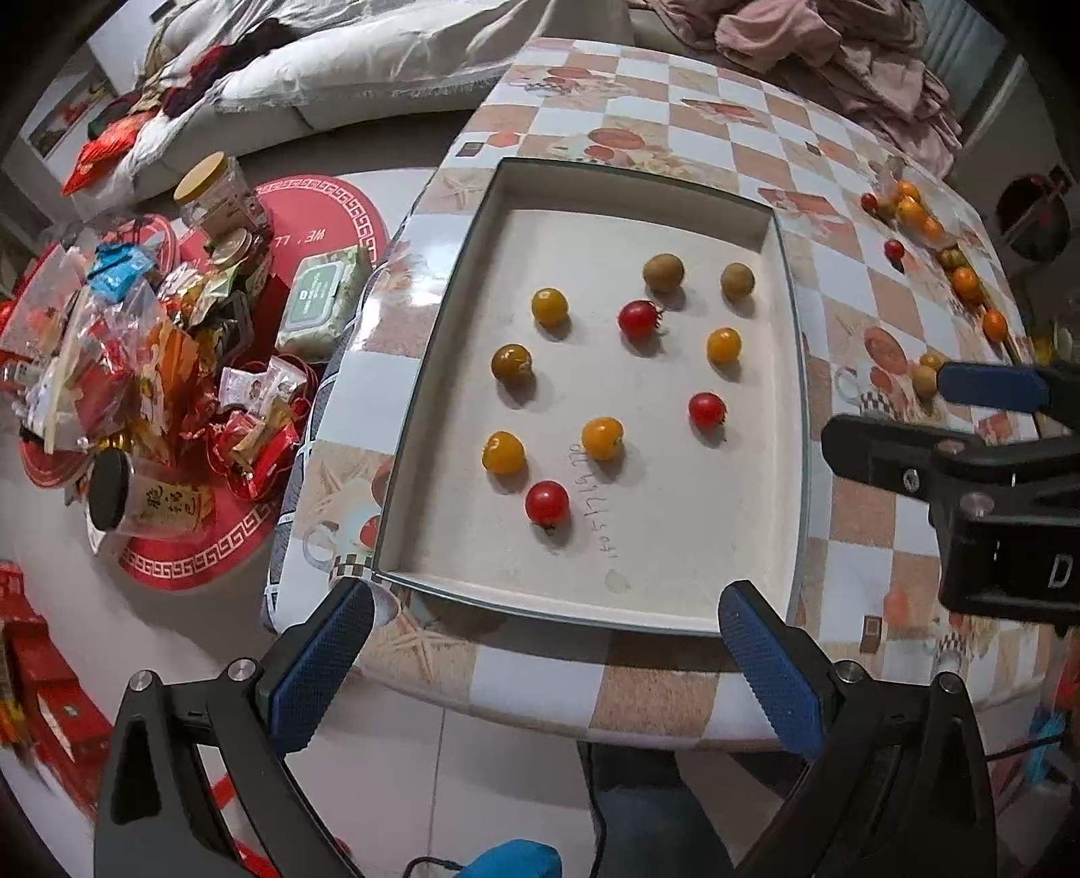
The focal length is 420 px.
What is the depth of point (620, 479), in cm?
22.0
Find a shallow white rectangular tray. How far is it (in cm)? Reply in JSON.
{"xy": [688, 517], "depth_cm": 21.5}
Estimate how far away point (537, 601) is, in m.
0.203
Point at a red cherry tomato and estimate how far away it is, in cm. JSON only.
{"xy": [545, 501], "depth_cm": 20.1}
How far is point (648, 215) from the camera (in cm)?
26.9
